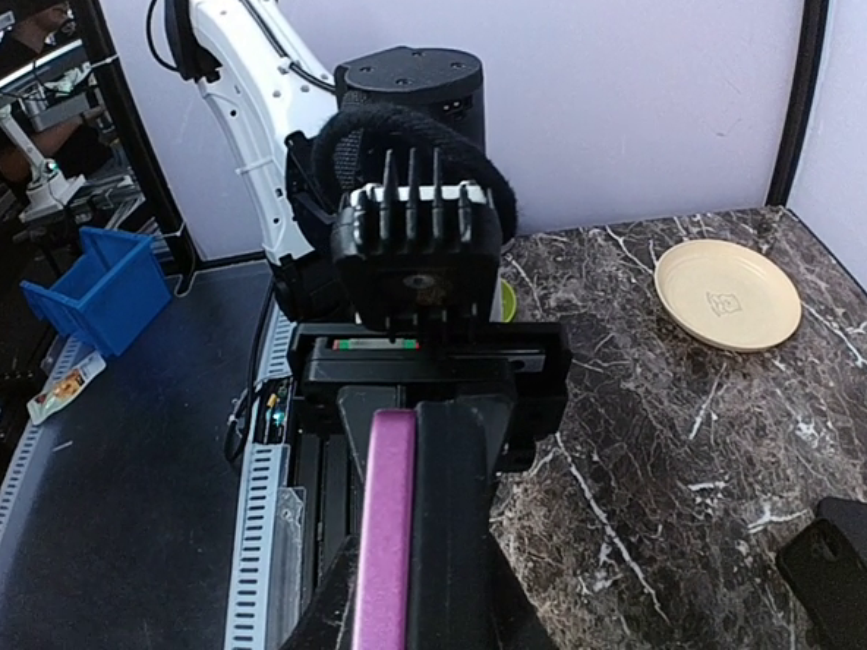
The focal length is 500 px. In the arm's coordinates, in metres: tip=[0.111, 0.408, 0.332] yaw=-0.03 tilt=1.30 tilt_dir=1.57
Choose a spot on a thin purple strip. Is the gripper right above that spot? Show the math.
Thin purple strip: pixel (380, 628)
Where the gripper would land: (419, 555)
Gap right in the picture ~ -0.001 m
Gap up in the picture ~ -0.022 m
Picture right, in the arm's axes = (cos(yaw), sin(yaw)) = (cos(-0.03), sin(-0.03)) = (1.000, -0.030)
Picture up, in the arm's axes = (-sin(yaw), cos(yaw)) = (0.030, 1.000)
Move = gap right * picture right + gap up * picture up = -0.001 * (1.000, -0.030) + (-0.022) * (0.030, 1.000) = (-0.002, -0.022) m
Goal = tip + move = (0.111, 0.408) + (-0.002, -0.022) = (0.109, 0.386) m
Length of the move = sqrt((-0.002)**2 + (-0.022)**2) = 0.022 m
Lined up (within 0.02 m)? 0.022 >= 0.02, so no
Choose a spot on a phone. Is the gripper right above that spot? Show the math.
Phone: pixel (806, 568)
Where the gripper would land: (419, 555)
Gap right in the picture ~ 0.296 m
Gap up in the picture ~ 0.036 m (measured parallel to the ground, though from here the point appears below the landing spot)
Picture right, in the arm's axes = (cos(yaw), sin(yaw)) = (cos(-0.03), sin(-0.03)) = (1.000, -0.030)
Picture up, in the arm's axes = (-sin(yaw), cos(yaw)) = (0.030, 1.000)
Move = gap right * picture right + gap up * picture up = 0.296 * (1.000, -0.030) + 0.036 * (0.030, 1.000) = (0.297, 0.027) m
Goal = tip + move = (0.111, 0.408) + (0.297, 0.027) = (0.408, 0.435) m
Length of the move = sqrt(0.297**2 + 0.027**2) = 0.298 m
Lined up (within 0.02 m)? 0.298 >= 0.02, so no
